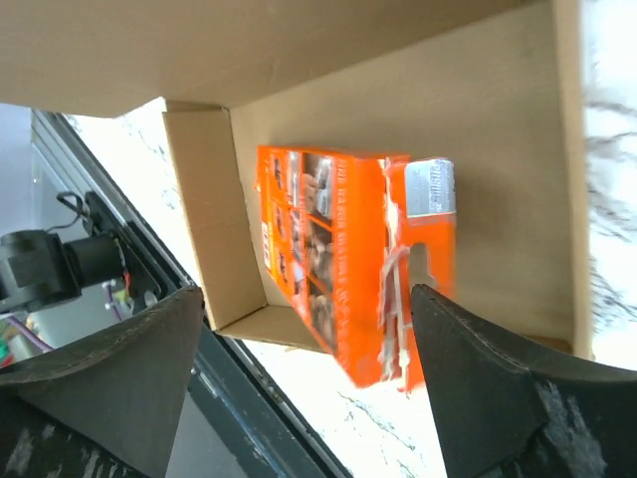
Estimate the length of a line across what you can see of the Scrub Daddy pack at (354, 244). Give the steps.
Real size ≈ 9.4 cm
Edge pixels: (348, 375), (359, 153)
Size in pixels = sqrt((359 - 348)^2 + (375 - 153)^2) = 222 px
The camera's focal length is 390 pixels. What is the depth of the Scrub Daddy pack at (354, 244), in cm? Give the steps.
Depth = focal length * real size / size in pixels = 390 * 9.4 / 222 = 16.5 cm
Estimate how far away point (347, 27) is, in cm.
20.0
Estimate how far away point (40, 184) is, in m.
0.665
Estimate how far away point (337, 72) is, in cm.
26.7
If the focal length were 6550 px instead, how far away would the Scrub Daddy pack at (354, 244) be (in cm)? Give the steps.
Depth = focal length * real size / size in pixels = 6550 * 9.4 / 222 = 277.3 cm
